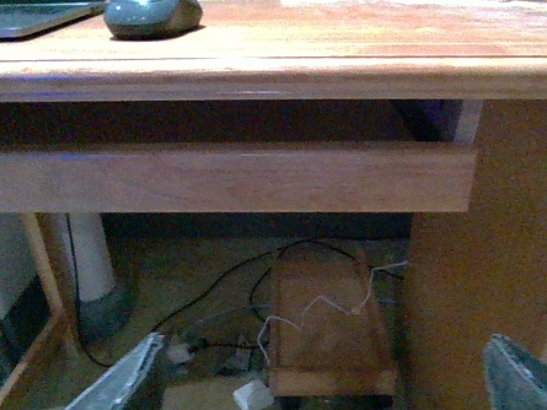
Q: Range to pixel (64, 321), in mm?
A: Pixel (64, 321) sits about 1079 millimetres away.
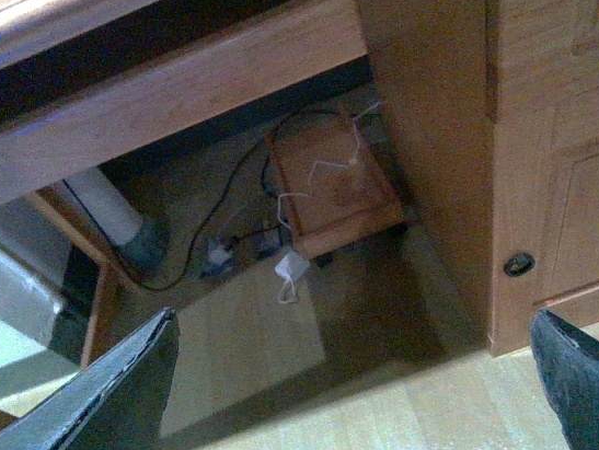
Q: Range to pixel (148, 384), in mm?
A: Pixel (148, 384) sits about 84 millimetres away.
